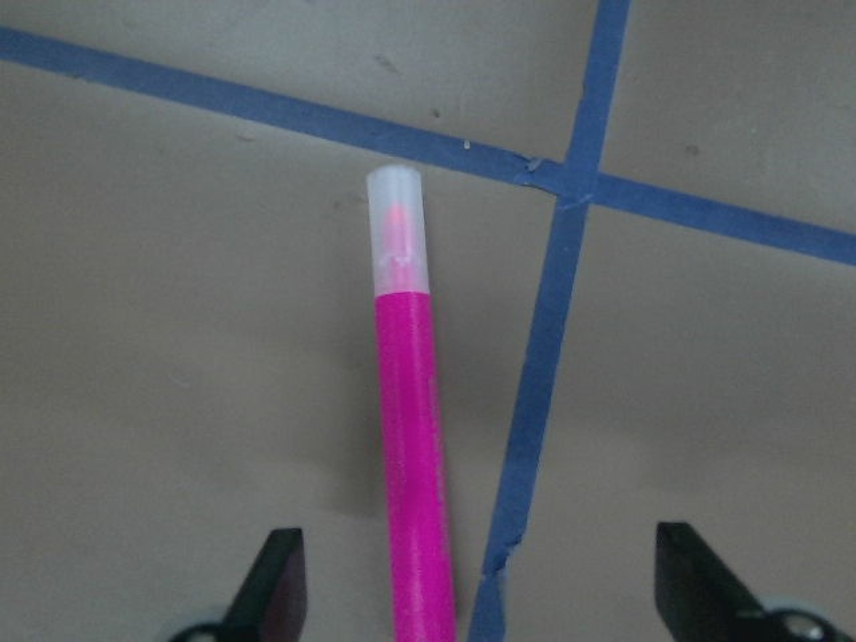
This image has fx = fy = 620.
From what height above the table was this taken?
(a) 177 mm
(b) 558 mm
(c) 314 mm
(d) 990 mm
a
